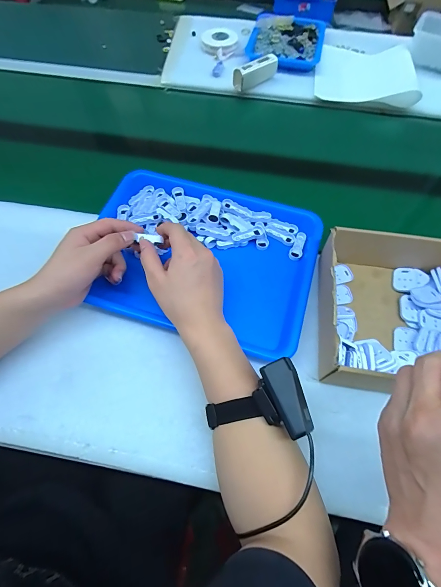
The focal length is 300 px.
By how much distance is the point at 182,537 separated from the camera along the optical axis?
361 mm

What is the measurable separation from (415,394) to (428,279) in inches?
10.93

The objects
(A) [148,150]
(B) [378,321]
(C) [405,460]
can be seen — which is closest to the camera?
(C) [405,460]

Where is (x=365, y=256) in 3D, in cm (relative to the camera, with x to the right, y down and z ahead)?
(21.5, -5.5, 44.1)

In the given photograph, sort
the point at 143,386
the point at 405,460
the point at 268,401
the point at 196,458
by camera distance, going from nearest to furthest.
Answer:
the point at 405,460 → the point at 268,401 → the point at 196,458 → the point at 143,386

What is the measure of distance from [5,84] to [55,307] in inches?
29.41

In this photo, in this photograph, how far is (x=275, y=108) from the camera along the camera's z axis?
0.679m

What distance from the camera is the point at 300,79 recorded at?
2.248 ft

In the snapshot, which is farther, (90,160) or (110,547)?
(90,160)

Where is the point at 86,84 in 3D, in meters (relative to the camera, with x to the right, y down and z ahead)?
(-0.324, -0.508, 0.719)

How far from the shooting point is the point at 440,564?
0.194 m

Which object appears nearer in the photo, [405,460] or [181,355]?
[405,460]

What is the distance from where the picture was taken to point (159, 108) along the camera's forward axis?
74.4 centimetres

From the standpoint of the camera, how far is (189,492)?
0.411 m

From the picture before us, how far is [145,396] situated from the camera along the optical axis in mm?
363

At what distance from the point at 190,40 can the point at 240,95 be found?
234 millimetres

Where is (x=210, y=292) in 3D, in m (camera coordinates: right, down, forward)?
(-0.012, -0.001, 0.336)

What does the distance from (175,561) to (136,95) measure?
2.932 ft

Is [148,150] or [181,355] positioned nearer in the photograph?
[181,355]

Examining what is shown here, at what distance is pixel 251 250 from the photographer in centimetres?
46.9

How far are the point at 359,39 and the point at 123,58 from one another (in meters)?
0.844

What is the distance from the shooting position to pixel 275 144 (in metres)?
0.757

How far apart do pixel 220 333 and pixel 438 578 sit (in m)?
0.238
